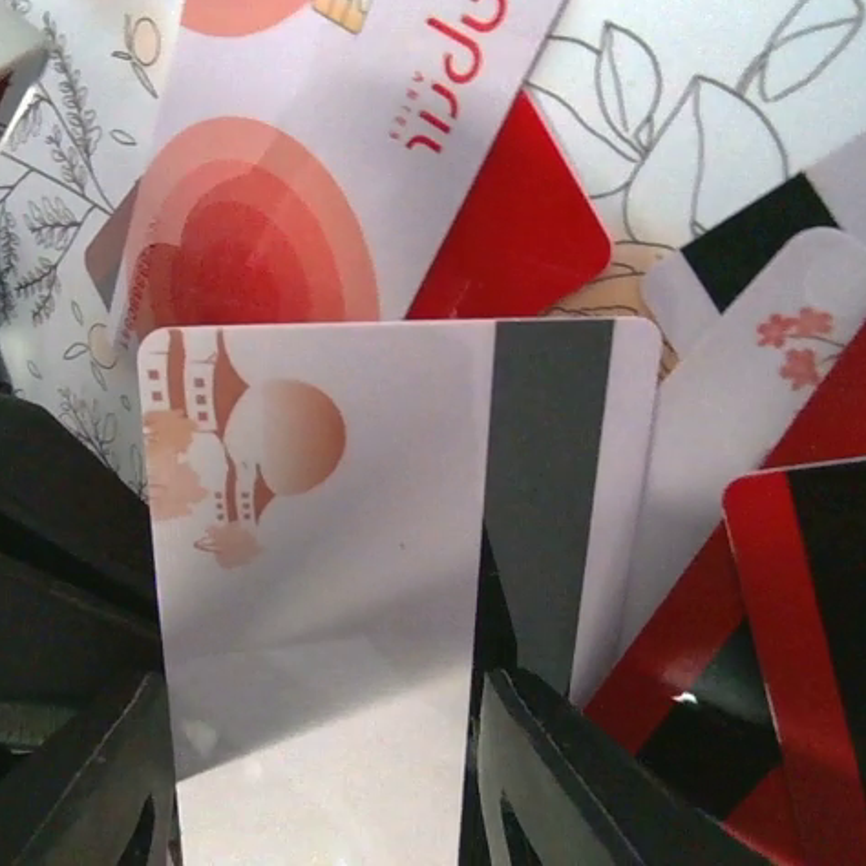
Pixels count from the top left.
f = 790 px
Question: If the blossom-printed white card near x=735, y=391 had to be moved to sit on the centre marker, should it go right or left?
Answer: left

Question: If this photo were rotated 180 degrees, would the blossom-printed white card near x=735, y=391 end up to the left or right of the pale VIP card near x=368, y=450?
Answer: left

